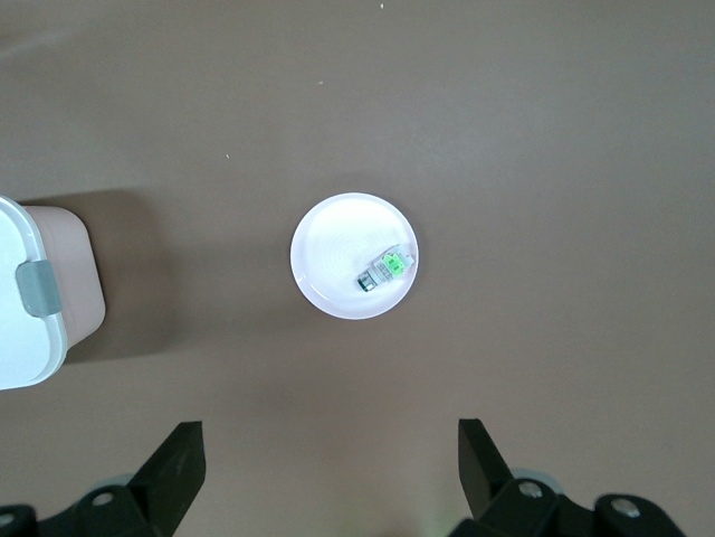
[INFO] the surface at (381,425) to the surface at (665,56) straight line: 26.2 inches
[INFO] pink plate in view: 1
[INFO] depth at the surface at (239,375): 26.7 inches
